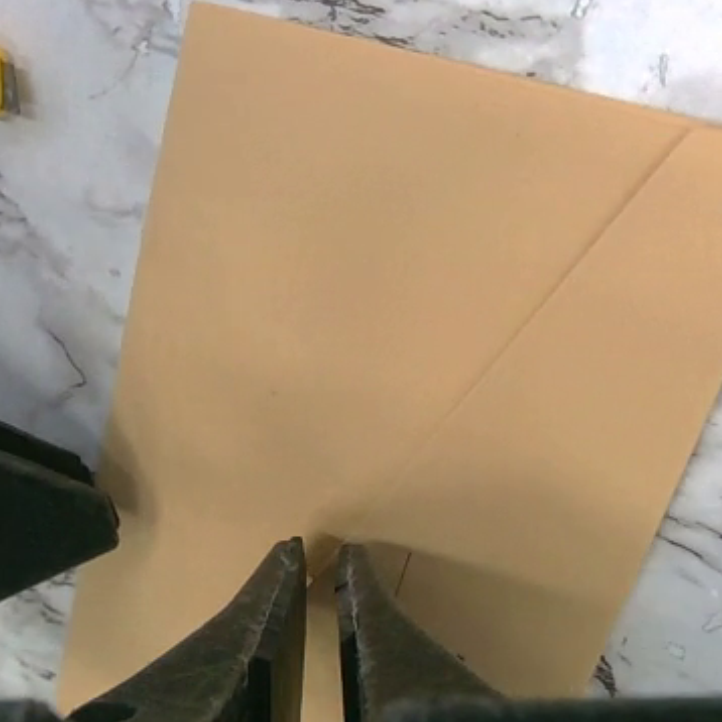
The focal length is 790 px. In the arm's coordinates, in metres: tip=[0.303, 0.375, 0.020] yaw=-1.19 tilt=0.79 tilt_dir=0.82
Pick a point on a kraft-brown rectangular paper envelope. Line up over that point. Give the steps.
Kraft-brown rectangular paper envelope: pixel (442, 295)
Going straight down, the gripper lands at: (334, 557)
Error right in the picture ≈ 0.023 m
Error up in the picture ≈ 0.049 m
Picture right, in the arm's axes = (cos(yaw), sin(yaw)) = (cos(-1.19), sin(-1.19)) = (0.372, -0.928)
Picture up, in the arm's axes = (-sin(yaw), cos(yaw)) = (0.928, 0.372)
Move = error right * picture right + error up * picture up = 0.023 * (0.372, -0.928) + 0.049 * (0.928, 0.372) = (0.054, -0.003) m
Goal = tip + move = (0.303, 0.375) + (0.054, -0.003) = (0.357, 0.372) m
Distance to move = sqrt(0.054^2 + (-0.003)^2) = 0.054 m
Lined up already (within 0.02 m)? 0.054 >= 0.02, so no
